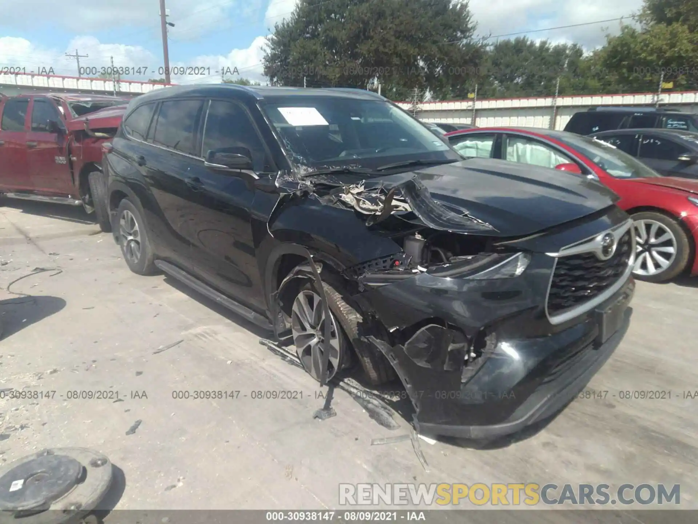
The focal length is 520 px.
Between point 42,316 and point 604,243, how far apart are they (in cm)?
474

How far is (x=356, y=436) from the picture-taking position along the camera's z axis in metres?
3.00

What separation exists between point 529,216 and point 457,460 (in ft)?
4.42

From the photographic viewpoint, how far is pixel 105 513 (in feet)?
8.10

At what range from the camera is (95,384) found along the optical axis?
3.63 meters

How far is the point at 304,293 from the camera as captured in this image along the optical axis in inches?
136

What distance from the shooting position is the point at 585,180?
3637 mm

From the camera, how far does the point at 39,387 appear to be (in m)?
3.60

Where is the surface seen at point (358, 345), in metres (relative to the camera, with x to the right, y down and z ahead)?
(0.05, 0.48, 3.00)

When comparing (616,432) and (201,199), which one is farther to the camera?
(201,199)

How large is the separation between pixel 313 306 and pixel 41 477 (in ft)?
5.65

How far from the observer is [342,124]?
13.1 ft

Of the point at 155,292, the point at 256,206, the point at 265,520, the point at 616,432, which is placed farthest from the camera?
the point at 155,292

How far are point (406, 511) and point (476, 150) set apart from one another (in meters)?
5.34

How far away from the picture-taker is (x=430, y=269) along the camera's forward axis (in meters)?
2.65

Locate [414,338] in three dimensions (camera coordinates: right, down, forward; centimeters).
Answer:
(33, 38, 262)

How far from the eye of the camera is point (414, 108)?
32344 millimetres

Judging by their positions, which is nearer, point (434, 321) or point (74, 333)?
point (434, 321)

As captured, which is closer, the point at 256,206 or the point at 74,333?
the point at 256,206

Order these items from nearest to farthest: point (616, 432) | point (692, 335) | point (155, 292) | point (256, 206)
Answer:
point (616, 432) → point (256, 206) → point (692, 335) → point (155, 292)

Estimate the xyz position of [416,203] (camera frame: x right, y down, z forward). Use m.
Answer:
(0.36, -0.31, 2.80)

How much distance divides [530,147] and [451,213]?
13.0ft

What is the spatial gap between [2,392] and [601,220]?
4.00 metres
